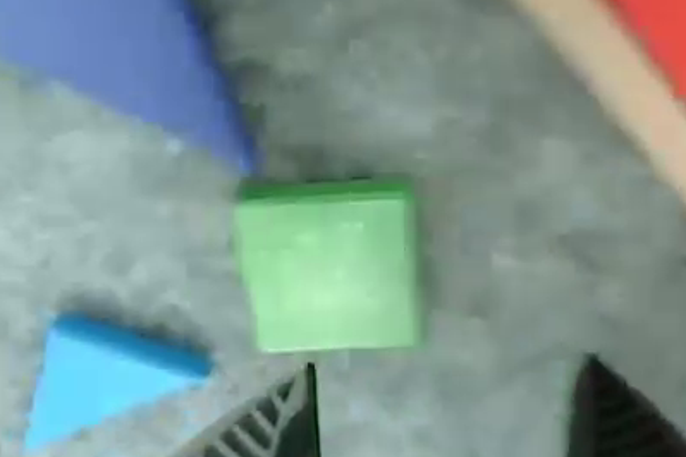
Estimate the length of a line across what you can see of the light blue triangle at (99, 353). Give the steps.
Physical size ~ 2.2 cm
Edges: (84, 315), (122, 411)
Size in pixels = sqrt((122 - 84)**2 + (411 - 315)**2) = 103 px
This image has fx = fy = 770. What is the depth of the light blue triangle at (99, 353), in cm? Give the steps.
Depth = focal length * physical size / size in pixels = 770 * 2.2 / 103 = 16.4 cm
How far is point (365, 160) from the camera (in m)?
0.158
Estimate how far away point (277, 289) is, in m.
0.155
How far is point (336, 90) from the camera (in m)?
0.152
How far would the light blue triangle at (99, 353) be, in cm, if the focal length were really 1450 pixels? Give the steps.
Depth = focal length * physical size / size in pixels = 1450 * 2.2 / 103 = 31.0 cm
